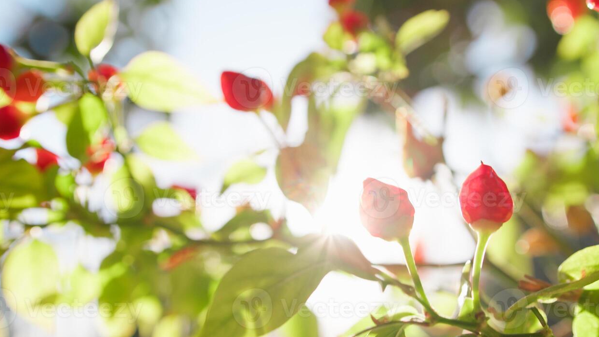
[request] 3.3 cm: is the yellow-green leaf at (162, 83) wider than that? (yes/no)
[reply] No.
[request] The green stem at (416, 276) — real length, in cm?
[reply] 2.0
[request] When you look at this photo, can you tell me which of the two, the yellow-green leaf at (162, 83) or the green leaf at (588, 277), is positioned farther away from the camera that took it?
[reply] yellow-green leaf
